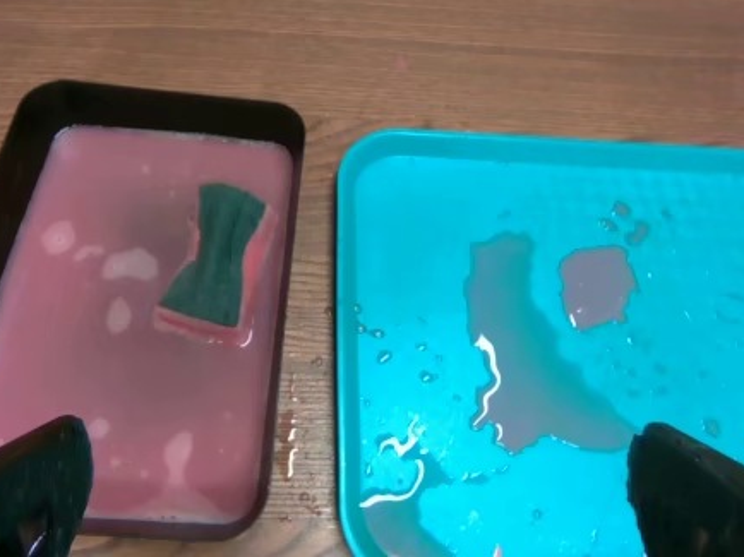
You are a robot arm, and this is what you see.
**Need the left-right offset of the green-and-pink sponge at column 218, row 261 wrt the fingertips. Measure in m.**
0.086 left

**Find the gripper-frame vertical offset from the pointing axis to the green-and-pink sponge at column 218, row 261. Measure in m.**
0.081 down

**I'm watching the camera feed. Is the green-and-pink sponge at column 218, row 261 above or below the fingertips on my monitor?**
above

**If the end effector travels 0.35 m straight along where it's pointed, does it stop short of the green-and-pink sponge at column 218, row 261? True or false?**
false

